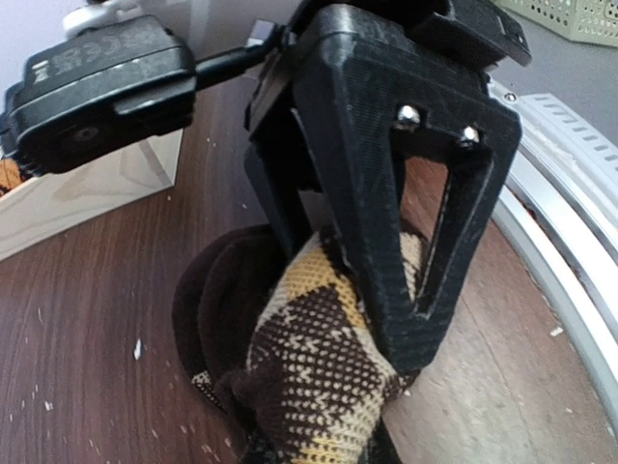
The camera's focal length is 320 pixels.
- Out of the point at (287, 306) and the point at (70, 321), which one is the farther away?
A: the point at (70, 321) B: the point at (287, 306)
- A
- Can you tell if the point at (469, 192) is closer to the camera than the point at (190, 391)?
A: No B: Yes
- B
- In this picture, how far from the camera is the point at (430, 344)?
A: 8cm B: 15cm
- A
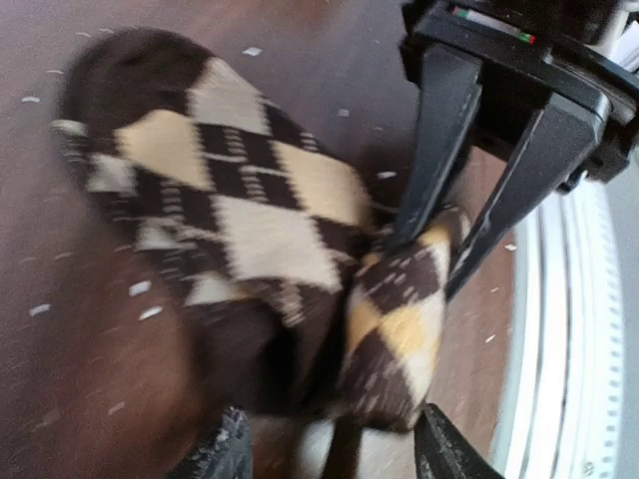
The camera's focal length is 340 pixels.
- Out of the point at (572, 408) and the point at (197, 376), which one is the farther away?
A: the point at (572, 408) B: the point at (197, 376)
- A
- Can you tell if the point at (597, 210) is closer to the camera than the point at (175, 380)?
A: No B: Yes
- A
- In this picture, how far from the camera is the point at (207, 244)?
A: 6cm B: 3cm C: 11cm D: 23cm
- C
